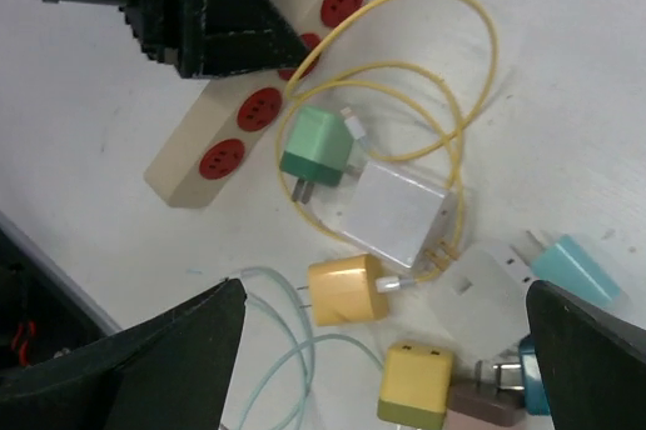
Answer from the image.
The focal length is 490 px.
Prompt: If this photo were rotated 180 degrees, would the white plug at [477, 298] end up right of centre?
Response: no

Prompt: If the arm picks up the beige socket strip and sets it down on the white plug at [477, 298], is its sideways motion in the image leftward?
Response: no

